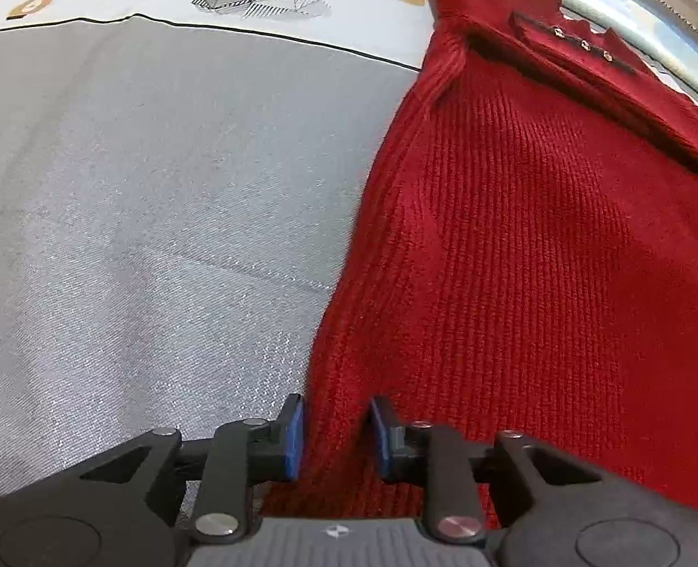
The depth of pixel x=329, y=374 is 14.6 cm.
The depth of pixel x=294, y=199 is 21.3 cm.
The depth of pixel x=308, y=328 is 18.3 cm.
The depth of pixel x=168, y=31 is 26.1 cm.
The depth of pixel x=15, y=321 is 15.3 cm.
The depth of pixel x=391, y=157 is 20.5 cm.
